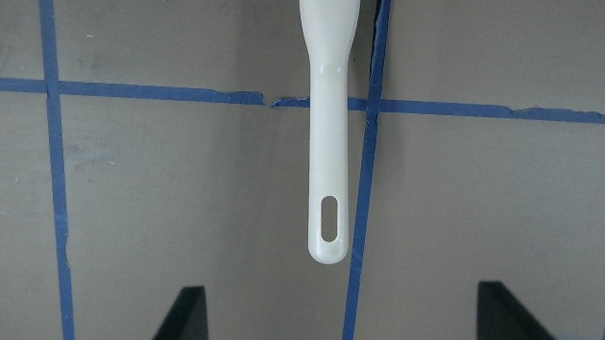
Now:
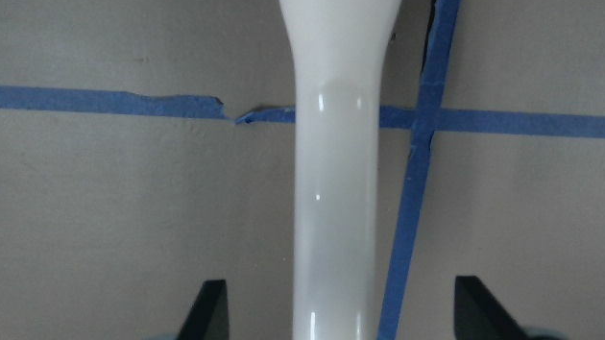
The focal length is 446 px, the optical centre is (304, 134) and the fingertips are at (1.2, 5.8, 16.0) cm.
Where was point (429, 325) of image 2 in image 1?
[383, 243]
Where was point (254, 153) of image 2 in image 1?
[279, 125]
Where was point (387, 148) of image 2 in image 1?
[353, 122]
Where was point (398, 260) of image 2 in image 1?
[362, 194]
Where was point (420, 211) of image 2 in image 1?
[373, 161]
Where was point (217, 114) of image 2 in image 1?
[260, 102]
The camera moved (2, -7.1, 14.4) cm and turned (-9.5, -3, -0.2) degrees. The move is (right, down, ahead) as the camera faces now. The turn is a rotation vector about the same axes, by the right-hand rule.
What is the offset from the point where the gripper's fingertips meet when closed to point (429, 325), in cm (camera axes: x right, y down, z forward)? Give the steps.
In image 1: (383, 243)
Lens distortion: small
With the camera's turn undone = (383, 243) rotated by (9.5, 3, 0.2) degrees = (405, 168)
Disparity in y = 168 - 325 = -157 px
Pixels from centre = 168 - 134 = 34 px
Depth = (focal length · move down - pixels from centre · move ahead) / disparity = (446 · (-7.1) - 34 · 14.4) / (-157) = (-3166.6 - 489.6) / (-157) = -3656.2 / (-157) = 23.3 cm
Right of the camera = (x - centre x) · depth / focal length = (429 - 304) · 23.3 / 446 = 6.5 cm
Down from the camera = (y - centre y) · depth / focal length = (325 - 134) · 23.3 / 446 = 10.0 cm
Offset = (right, down, depth) - fingertips = (6.5, 10.0, 23.3) - (1.2, 5.8, 16.0) = (5.3, 4.2, 7.3) cm
If I closed now, would that point be between the fingertips? no
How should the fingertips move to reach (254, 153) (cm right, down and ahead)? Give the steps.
In image 1: (279, 125)
Lens distortion: small
With the camera's turn undone = (279, 125) rotated by (9.5, 3, 0.2) degrees = (302, 50)
Disparity in y = 50 - 153 = -103 px
Pixels from centre = 50 - 134 = -84 px
Depth = (focal length · move down - pixels from centre · move ahead) / disparity = (446 · (-7.1) - (-84) · 14.4) / (-103) = (-3166.6 - (-1209.6)) / (-103) = -1957 / (-103) = 19.0 cm
Right of the camera = (x - centre x) · depth / focal length = (254 - 304) · 19.0 / 446 = -2.1 cm
Down from the camera = (y - centre y) · depth / focal length = (153 - 134) · 19.0 / 446 = 0.8 cm
Offset = (right, down, depth) - fingertips = (-2.1, 0.8, 19.0) - (1.2, 5.8, 16.0) = (-3.3, -5.0, 3.0) cm
If I closed now, would that point be between the fingertips? no
